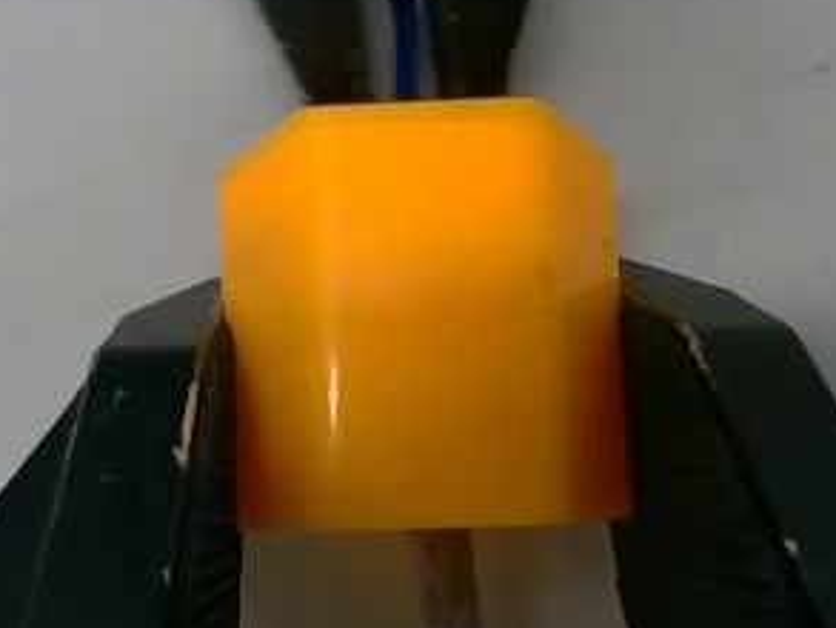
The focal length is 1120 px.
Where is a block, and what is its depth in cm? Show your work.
Pixel: (420, 304)
Edges: (414, 100), (431, 528)
Apparent size = sqrt((431 - 414)^2 + (528 - 100)^2) = 428 px
Real size: about 3.0 cm
Distance = focal length * real size / apparent size = 1120 * 3.0 / 428 = 7.9 cm
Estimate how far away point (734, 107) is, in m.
0.105
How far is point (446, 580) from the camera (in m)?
0.088
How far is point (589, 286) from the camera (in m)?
0.083
